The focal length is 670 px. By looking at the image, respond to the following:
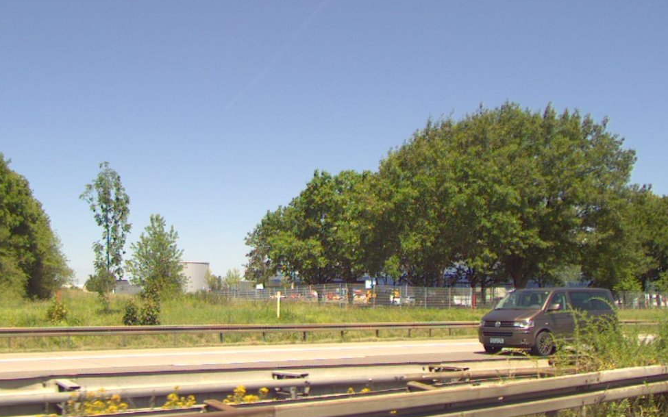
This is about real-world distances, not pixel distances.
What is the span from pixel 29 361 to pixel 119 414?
41.7 ft

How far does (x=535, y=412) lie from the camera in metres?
6.90

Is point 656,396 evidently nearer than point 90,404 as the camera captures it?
No

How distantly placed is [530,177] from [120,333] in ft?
141

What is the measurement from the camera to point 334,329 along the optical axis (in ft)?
108

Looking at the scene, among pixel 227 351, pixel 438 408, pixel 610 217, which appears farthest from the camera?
pixel 610 217

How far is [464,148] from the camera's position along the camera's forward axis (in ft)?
184

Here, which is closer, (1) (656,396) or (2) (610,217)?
(1) (656,396)

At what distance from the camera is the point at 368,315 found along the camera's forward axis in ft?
120

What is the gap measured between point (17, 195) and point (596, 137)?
51.9 metres

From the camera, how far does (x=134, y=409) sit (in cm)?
398

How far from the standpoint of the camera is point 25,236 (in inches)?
2338

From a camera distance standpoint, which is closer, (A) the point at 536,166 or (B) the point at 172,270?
(B) the point at 172,270

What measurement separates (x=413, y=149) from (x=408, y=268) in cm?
1961

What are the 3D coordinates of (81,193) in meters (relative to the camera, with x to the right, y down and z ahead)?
(-11.54, -0.72, 29.67)

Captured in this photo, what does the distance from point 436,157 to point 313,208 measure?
22241 mm

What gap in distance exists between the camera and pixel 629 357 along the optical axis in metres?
7.54

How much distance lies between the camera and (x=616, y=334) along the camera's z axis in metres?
8.46

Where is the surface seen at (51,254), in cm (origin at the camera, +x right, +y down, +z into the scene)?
(-3187, 477, 7233)

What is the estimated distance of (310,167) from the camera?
253 ft

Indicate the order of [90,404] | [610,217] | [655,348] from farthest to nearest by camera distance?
[610,217], [655,348], [90,404]

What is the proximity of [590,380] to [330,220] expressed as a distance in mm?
65356

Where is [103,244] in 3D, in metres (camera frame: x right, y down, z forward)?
(-10.72, 1.53, 30.16)
